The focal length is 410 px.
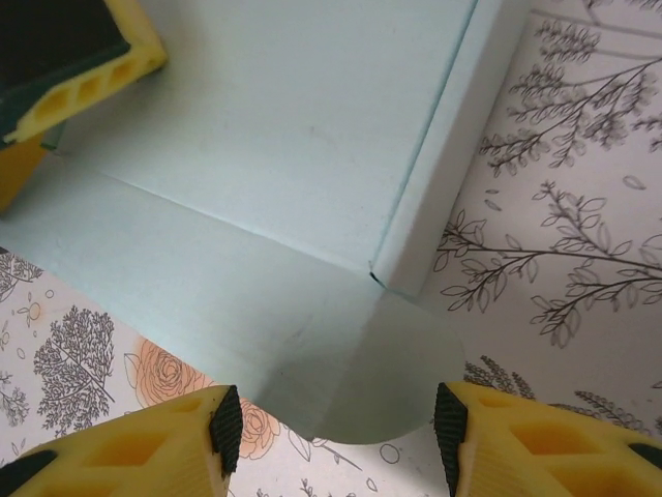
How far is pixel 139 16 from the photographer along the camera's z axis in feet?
0.392

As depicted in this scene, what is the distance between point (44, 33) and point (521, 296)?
0.461ft

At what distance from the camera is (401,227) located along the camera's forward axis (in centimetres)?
9.6

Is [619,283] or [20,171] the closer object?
[619,283]

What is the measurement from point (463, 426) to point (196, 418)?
1.97 inches

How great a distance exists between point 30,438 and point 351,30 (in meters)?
0.230

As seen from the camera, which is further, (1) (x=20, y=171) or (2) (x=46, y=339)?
(2) (x=46, y=339)

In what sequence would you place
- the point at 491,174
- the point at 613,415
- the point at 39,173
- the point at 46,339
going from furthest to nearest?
the point at 46,339 → the point at 39,173 → the point at 491,174 → the point at 613,415

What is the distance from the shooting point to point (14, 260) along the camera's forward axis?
223 mm

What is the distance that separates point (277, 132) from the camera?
0.114 m

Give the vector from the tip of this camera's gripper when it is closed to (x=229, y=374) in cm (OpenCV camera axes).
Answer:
(-2.8, -0.4, 0.9)

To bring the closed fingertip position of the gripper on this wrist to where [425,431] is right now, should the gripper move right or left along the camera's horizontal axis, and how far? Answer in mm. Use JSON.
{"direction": "right", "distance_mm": 27}

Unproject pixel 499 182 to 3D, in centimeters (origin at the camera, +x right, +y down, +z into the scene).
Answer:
(5.2, -2.1, 12.7)

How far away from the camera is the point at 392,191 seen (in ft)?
0.322

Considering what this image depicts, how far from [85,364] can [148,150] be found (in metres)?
0.117

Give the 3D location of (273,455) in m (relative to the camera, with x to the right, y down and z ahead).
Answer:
(-0.021, 0.073, 0.142)

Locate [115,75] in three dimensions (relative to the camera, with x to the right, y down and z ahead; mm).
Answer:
(-64, -51, 117)

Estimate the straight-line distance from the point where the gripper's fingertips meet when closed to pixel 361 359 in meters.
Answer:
0.011

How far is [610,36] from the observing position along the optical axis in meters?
0.121

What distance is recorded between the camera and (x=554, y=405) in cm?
11.1

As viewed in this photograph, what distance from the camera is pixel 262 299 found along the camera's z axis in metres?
0.104

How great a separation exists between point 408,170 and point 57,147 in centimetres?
13.7

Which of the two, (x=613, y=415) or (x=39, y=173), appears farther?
(x=39, y=173)

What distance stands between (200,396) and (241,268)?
0.036m

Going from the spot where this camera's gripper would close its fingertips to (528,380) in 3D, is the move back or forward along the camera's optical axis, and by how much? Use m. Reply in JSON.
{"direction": "forward", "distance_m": 0.022}

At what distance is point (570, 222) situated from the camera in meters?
0.117

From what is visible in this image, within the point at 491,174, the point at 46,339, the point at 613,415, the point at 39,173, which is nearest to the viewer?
the point at 613,415
